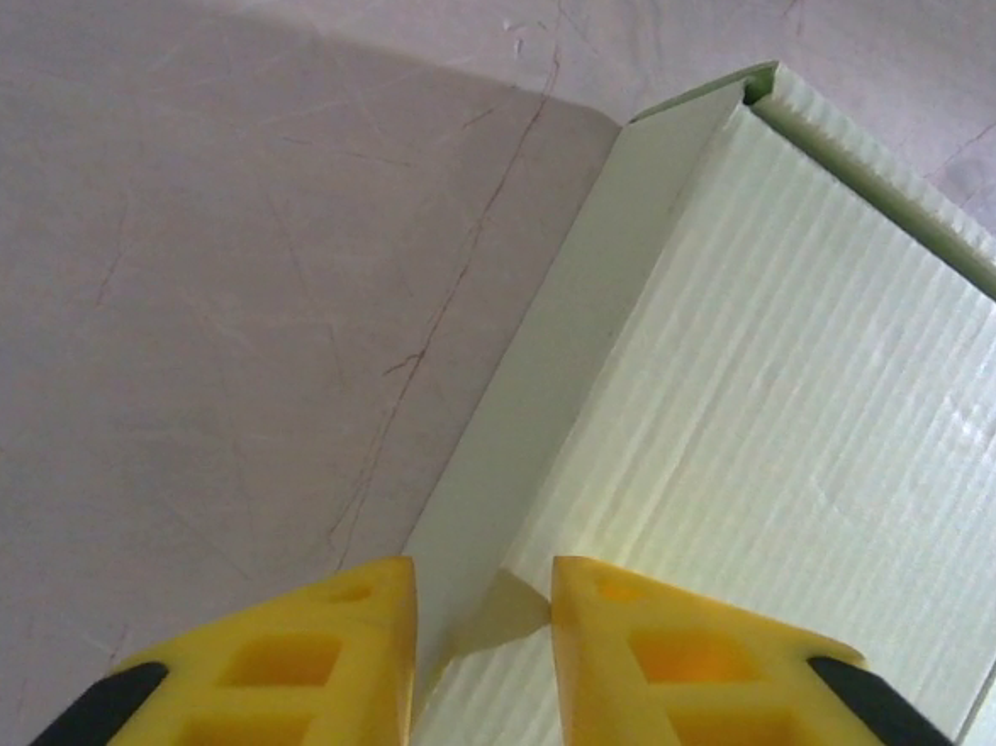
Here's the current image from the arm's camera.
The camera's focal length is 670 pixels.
<question>If the end effector wanted to touch the box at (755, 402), how should it shift along each of its own axes in metres? A rough figure will do. Reply in plain English.</question>
<answer>Head 0.04 meters to the right, 0.02 meters up and 0.02 meters forward.</answer>
